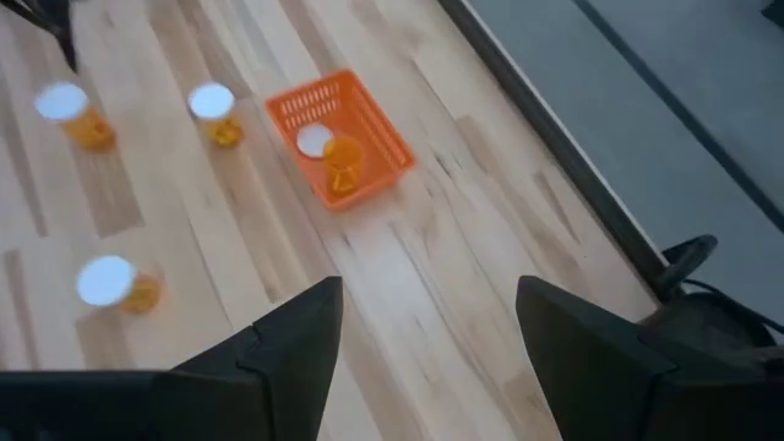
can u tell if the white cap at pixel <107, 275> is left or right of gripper Easy: left.
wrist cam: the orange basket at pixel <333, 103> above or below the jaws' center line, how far A correction of 2.1 centimeters up.
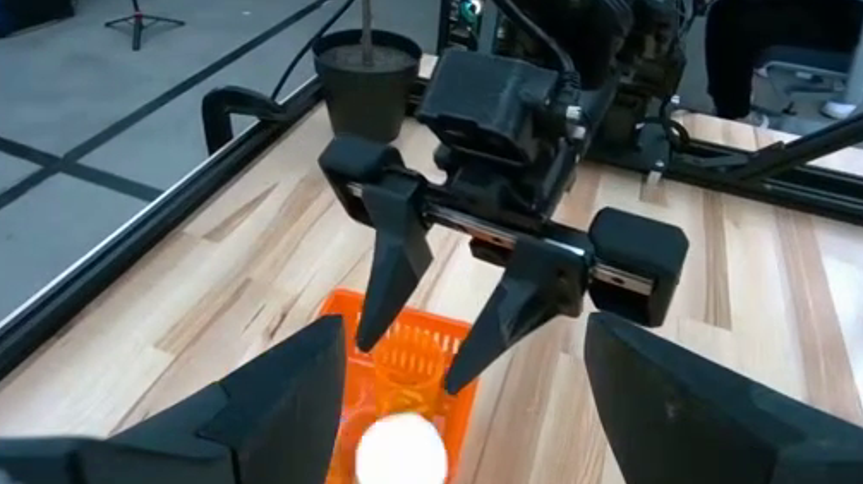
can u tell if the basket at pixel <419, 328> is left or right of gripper Easy: left.
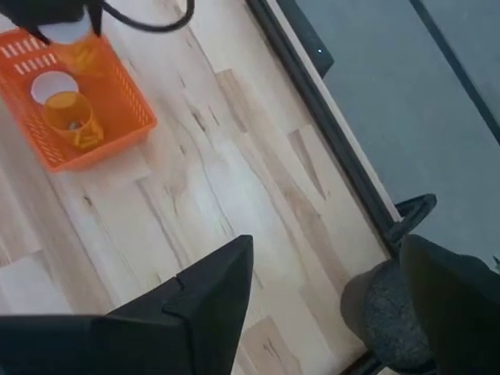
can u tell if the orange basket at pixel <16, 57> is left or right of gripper Easy: left.
